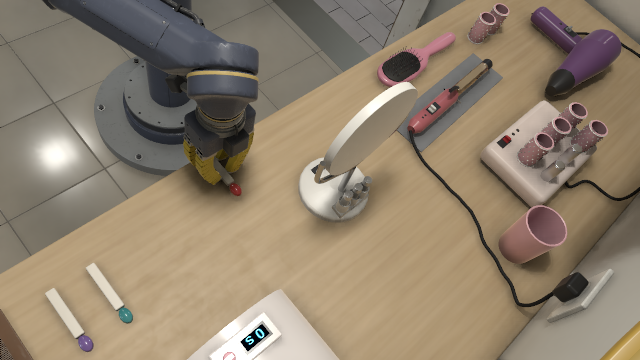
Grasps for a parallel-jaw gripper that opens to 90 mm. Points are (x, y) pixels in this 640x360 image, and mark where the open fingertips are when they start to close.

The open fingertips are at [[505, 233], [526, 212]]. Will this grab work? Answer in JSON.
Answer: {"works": true}

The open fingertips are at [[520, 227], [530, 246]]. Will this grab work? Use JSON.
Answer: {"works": false, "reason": "too_narrow"}

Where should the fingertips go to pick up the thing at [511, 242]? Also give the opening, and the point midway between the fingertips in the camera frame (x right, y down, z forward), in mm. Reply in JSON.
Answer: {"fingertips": [[513, 215], [537, 259]], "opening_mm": 79, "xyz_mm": [335, 93, 836]}

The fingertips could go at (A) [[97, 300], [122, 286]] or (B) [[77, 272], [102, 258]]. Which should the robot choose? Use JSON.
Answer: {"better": "A", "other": "off_balance"}

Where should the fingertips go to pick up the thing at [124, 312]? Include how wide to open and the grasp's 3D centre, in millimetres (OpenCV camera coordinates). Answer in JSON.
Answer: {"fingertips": [[97, 301], [121, 285]], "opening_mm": 38, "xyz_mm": [-300, 162, 730]}

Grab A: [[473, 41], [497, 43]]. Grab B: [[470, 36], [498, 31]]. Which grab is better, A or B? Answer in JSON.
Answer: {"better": "B", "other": "misses"}

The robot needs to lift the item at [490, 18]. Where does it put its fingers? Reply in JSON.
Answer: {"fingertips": [[469, 21], [492, 34]]}

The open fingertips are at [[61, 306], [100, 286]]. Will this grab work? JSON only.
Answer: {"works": false, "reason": "finger_hits_object"}

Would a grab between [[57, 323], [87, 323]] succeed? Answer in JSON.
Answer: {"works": false, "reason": "slips"}

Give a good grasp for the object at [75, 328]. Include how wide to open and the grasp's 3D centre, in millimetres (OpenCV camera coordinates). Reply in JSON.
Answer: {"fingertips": [[54, 332], [83, 306]], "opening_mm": 47, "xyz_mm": [-344, 192, 703]}

